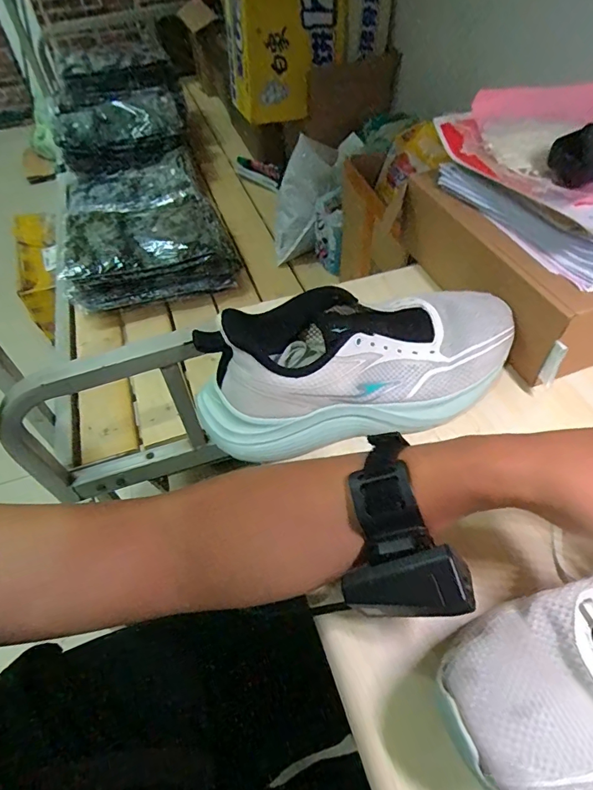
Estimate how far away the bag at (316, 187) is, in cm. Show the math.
Edges: (352, 133), (290, 261)
Actual size ≈ 33.2 cm
Size in the image = √((352 − 290)² + (261 − 133)²) = 142 px
Focal length ≈ 440 px
Depth = focal length × actual size / size in the image = 440 × 33.2 / 142 = 102.9 cm
